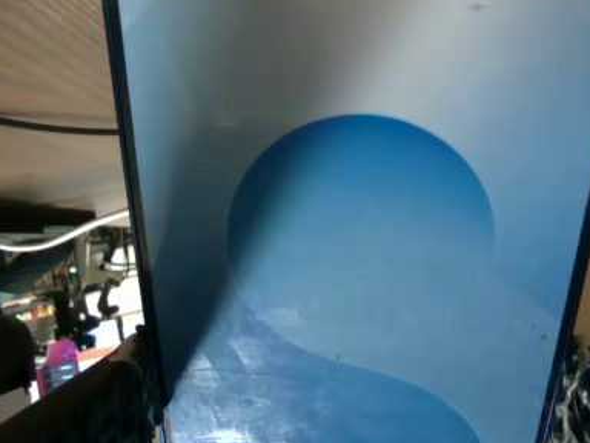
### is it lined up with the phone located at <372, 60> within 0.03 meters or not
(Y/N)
N

